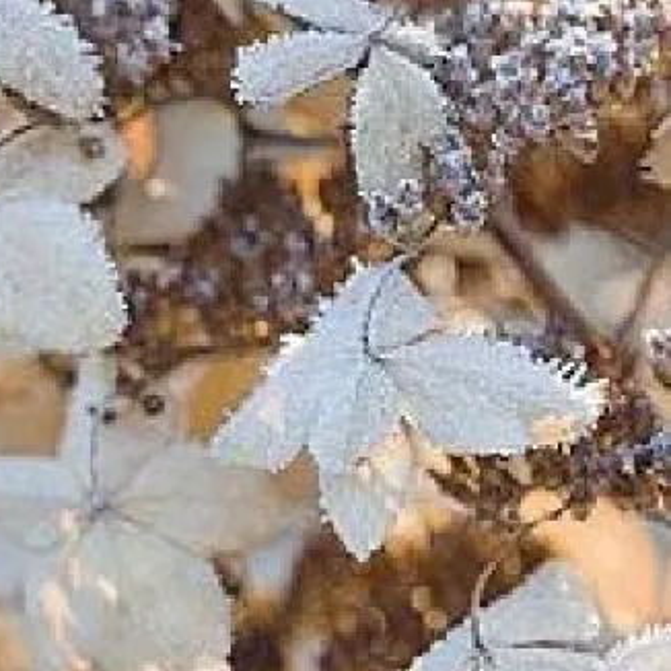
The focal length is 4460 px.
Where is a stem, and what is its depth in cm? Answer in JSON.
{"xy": [542, 278], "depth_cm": 46.0}
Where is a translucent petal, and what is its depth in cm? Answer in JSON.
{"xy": [490, 396], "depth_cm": 41.4}
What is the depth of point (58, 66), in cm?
43.2
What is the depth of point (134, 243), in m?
0.480
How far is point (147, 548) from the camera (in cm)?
45.8
